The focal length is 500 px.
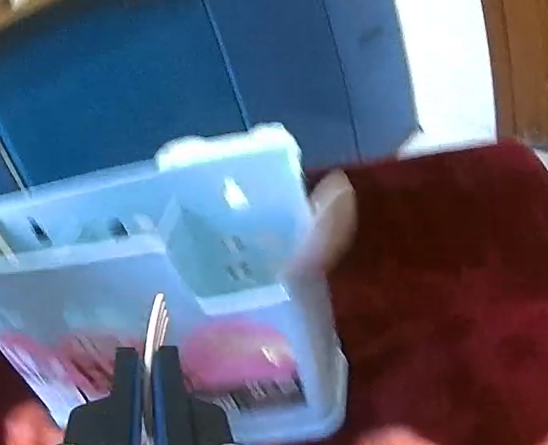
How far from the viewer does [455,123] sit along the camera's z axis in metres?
1.574

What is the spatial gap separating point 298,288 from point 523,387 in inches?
5.99

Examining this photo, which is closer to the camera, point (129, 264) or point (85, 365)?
point (129, 264)

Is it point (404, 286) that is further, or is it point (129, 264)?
point (404, 286)

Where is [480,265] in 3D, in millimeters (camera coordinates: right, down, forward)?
(146, 28, 323)

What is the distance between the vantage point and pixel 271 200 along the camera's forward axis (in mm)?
233

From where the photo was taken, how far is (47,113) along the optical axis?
690 millimetres

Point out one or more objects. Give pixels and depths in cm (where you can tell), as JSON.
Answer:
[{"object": "dark red floral cloth", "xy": [503, 321], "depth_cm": 28.0}, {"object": "metal fork", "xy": [157, 321]}]

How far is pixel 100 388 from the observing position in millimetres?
242

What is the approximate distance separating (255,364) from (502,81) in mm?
1445

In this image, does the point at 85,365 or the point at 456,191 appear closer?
the point at 85,365

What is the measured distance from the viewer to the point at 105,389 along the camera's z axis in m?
0.241

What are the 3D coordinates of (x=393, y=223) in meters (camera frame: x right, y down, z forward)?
(0.096, 0.000, 0.387)

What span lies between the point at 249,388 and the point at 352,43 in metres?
1.212

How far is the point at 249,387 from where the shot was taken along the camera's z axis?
22.9 cm

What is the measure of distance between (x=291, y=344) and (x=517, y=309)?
0.165 m

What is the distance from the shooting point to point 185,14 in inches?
33.49

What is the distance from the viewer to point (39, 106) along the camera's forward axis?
0.677 m
